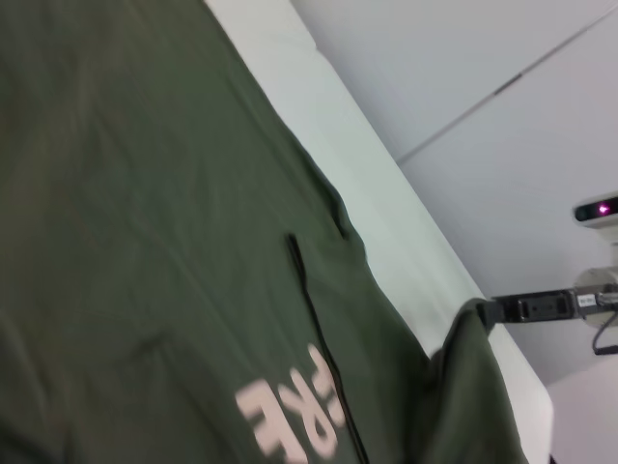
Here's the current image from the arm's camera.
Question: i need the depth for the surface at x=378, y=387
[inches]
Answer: approx. 17.4 in

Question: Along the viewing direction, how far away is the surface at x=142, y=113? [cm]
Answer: approx. 39.9 cm

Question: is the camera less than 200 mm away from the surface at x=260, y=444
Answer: nope

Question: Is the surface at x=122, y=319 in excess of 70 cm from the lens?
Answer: nope

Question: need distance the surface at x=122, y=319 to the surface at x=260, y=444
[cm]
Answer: approx. 9.7 cm

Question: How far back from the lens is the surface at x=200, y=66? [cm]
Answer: approx. 50.7 cm

